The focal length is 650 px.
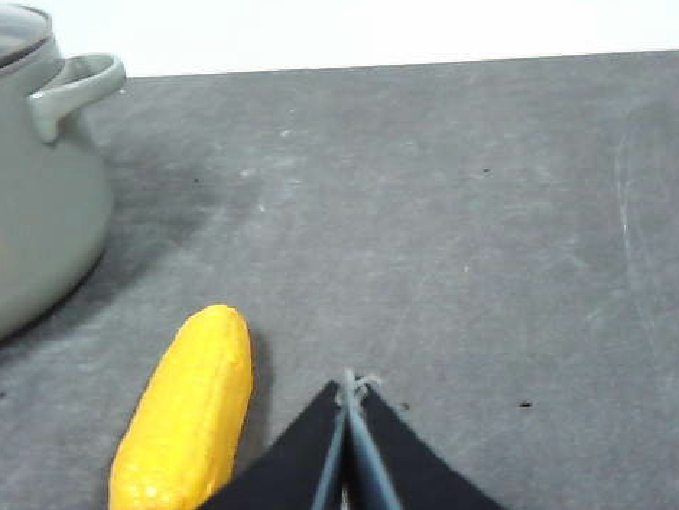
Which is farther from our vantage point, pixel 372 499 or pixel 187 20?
pixel 187 20

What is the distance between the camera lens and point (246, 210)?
46.5 centimetres

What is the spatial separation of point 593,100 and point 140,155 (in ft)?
1.325

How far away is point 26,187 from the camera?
322mm

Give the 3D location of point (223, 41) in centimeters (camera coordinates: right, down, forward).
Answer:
(-12.9, -23.8, 73.6)

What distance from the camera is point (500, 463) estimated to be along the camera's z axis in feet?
0.852

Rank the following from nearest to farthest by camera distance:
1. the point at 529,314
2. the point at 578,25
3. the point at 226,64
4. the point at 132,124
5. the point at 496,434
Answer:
1. the point at 496,434
2. the point at 529,314
3. the point at 132,124
4. the point at 578,25
5. the point at 226,64

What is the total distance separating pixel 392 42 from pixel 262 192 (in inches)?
12.55

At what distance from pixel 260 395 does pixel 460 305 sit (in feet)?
0.386

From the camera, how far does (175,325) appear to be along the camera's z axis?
356 millimetres

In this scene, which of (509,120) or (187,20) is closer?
(509,120)

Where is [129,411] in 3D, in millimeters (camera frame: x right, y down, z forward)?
(-98, 73, 304)

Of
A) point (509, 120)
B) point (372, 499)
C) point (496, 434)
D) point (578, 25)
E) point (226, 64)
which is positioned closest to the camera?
point (372, 499)

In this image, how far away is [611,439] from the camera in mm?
265

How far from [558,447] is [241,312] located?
0.180 meters

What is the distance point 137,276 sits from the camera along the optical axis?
0.400 m

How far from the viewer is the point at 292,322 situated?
0.350 m

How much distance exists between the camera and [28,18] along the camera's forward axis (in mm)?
387

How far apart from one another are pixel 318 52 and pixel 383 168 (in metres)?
0.282

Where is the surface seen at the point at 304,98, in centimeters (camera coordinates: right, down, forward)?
(-3.5, -15.7, 65.9)

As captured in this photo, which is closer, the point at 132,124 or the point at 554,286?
the point at 554,286

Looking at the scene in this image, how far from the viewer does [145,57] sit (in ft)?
2.483

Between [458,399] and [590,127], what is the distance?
0.335m
